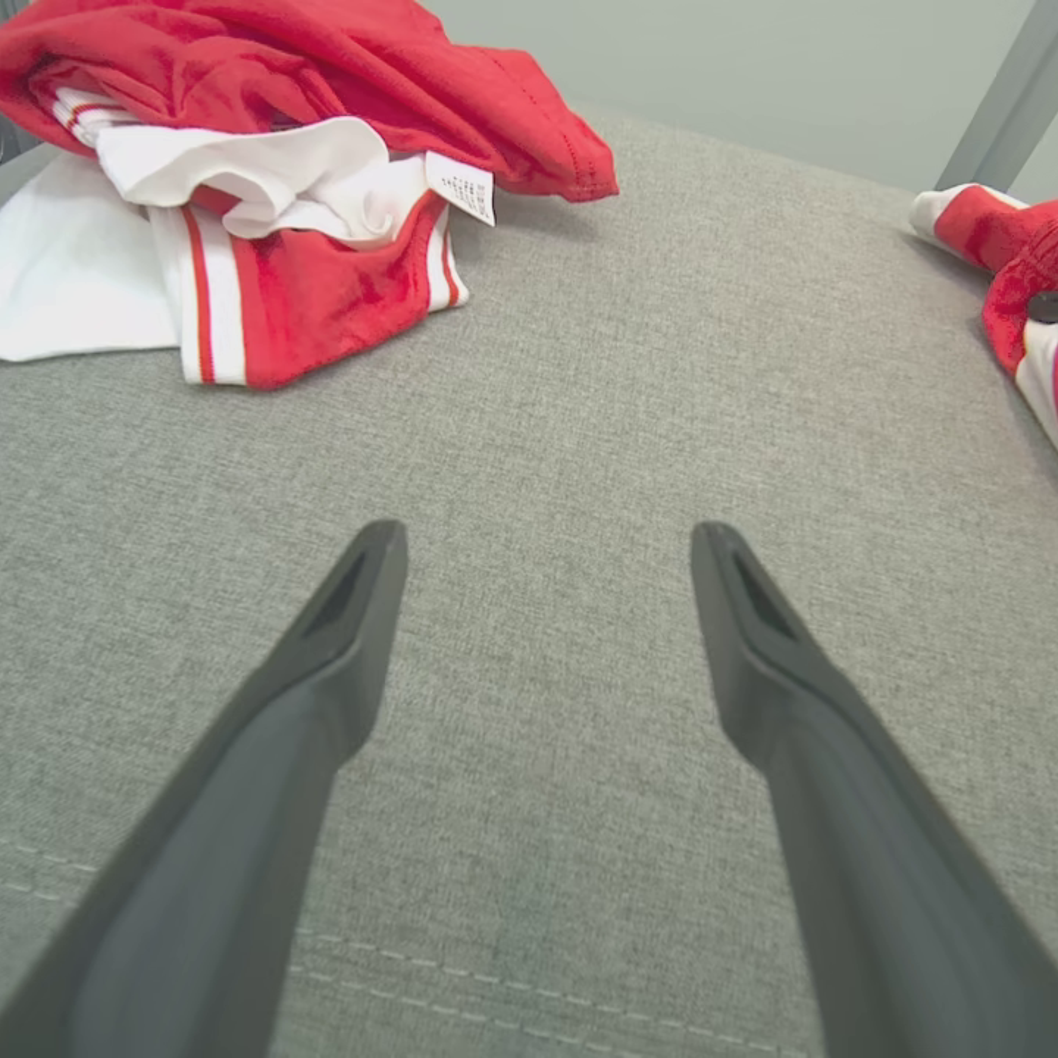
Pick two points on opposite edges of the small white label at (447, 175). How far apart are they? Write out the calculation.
Actual size ≈ 2.8 cm
Edge pixels: (424, 161), (492, 201)
Size in pixels = √((492 − 424)² + (201 − 161)²) = 79 px
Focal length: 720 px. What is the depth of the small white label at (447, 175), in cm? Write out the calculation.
Distance from the camera = focal length × actual size ÷ size in pixels = 720 × 2.8 ÷ 79 = 25.5 cm
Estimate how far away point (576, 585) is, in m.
0.186
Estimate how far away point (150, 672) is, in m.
0.160
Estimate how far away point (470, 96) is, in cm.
26.2
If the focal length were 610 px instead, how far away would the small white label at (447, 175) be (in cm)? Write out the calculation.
Distance from the camera = focal length × actual size ÷ size in pixels = 610 × 2.8 ÷ 79 = 21.6 cm
